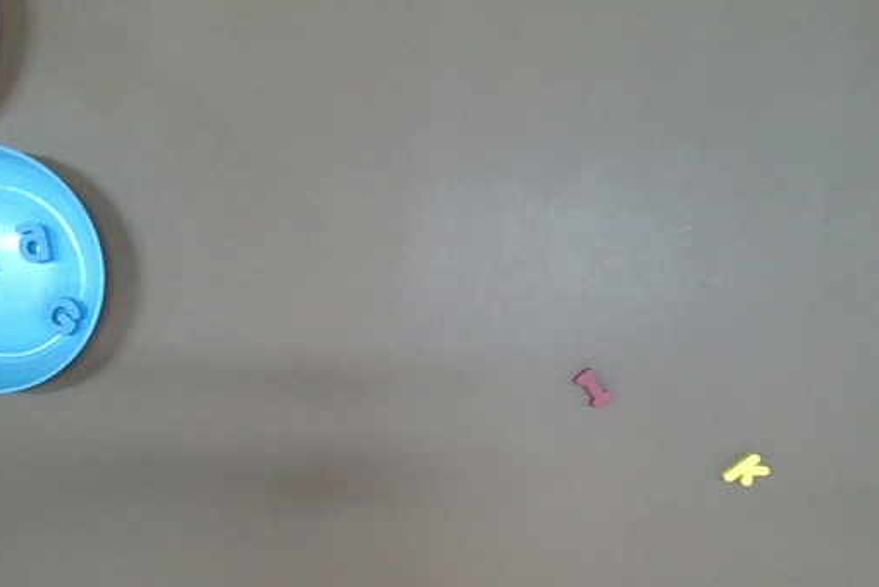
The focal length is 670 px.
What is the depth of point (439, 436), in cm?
56.4
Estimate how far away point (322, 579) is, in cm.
58.7
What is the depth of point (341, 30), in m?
0.516
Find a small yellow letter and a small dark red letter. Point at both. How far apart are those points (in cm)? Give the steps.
Small yellow letter: at (745, 472), depth ≈ 56.1 cm
Small dark red letter: at (592, 388), depth ≈ 55.3 cm
Difference across the image ≈ 15.0 cm
Depth difference = 56.1 - 55.3 = 0.8 cm
Total distance = √(difference across the image² + depth difference²) = √(15.0² + 0.8²) = 15.0 cm
